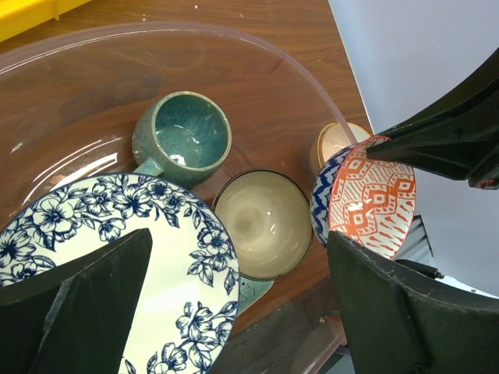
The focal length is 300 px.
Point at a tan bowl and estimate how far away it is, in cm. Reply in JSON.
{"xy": [260, 206], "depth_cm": 40.0}
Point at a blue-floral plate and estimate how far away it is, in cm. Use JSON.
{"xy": [185, 311], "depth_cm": 30.0}
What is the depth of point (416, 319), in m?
0.069
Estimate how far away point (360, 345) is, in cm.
10.5
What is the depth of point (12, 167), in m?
0.303
